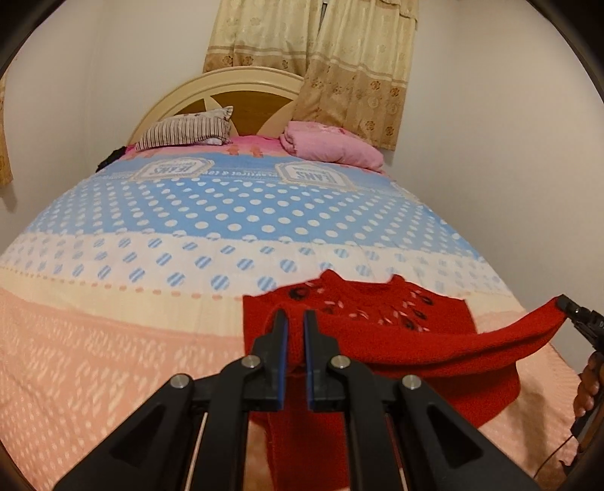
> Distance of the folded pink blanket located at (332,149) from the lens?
Depth: 113.0cm.
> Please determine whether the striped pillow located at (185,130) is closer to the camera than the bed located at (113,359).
no
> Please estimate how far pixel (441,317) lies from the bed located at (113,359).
That's roughly 52.1cm.
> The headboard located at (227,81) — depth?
The depth is 119.9cm.
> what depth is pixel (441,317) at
About 35.2cm.
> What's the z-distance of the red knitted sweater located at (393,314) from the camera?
Roughly 34.8cm.
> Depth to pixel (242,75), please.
That's 118.8cm.
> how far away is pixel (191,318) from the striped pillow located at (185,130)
Estimated: 131.4cm.
